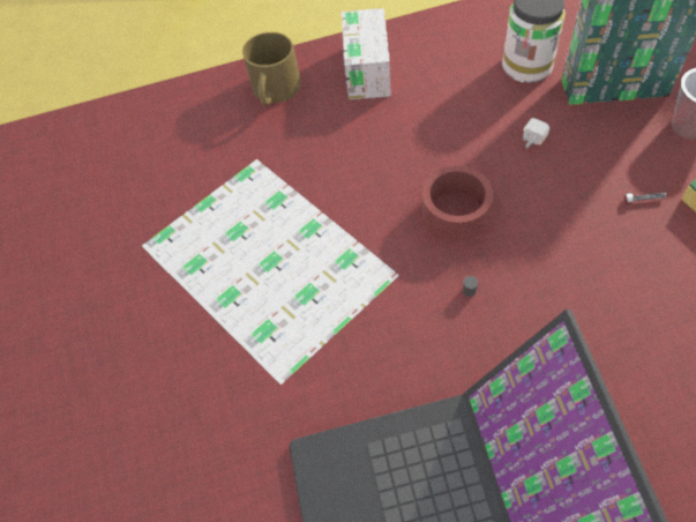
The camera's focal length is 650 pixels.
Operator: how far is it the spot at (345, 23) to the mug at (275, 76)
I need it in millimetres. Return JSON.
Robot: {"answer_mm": 144}
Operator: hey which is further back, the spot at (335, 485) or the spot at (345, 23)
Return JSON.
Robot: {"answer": "spot at (345, 23)"}
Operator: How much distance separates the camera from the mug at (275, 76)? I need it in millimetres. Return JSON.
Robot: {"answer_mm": 1012}
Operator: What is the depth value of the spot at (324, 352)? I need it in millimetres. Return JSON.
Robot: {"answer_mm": 824}
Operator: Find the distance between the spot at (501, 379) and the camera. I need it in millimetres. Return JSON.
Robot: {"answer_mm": 704}
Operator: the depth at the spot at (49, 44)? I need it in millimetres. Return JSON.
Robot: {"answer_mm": 2160}
